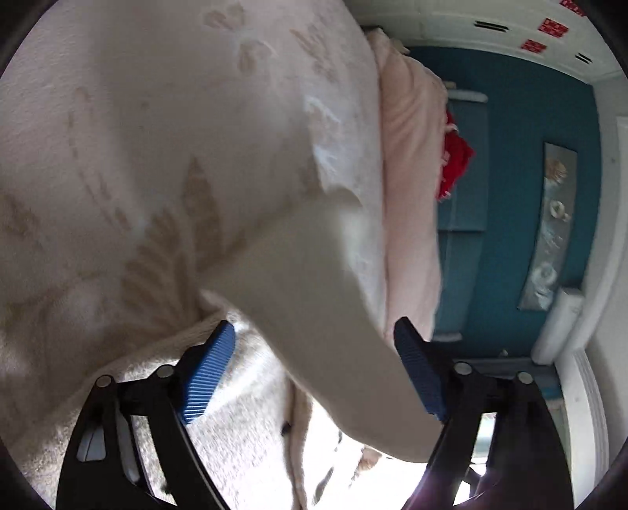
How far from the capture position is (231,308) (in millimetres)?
124

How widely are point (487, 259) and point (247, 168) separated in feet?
6.36

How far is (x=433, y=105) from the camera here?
0.67m

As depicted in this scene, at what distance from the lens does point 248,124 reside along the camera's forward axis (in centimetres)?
12.0

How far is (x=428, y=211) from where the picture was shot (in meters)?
0.72

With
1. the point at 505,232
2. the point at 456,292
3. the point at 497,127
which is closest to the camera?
the point at 497,127

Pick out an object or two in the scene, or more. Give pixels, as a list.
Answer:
- patterned bedspread [117, 137]
- sleeve [314, 282]

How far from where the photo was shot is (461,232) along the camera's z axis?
1.47 m

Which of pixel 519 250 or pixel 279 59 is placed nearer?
pixel 279 59

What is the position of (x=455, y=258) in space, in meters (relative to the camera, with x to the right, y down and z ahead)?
(1.041, 0.013, 1.546)

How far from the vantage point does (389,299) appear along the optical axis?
890 millimetres

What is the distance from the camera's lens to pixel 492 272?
1.52 m

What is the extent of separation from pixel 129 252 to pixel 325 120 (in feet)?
0.70

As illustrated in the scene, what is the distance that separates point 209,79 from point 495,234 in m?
1.93

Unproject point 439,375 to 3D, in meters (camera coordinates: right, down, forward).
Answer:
(0.043, 0.040, 0.066)

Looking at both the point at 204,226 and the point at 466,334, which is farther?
the point at 466,334

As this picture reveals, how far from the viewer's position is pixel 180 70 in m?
0.07

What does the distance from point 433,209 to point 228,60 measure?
0.81 meters
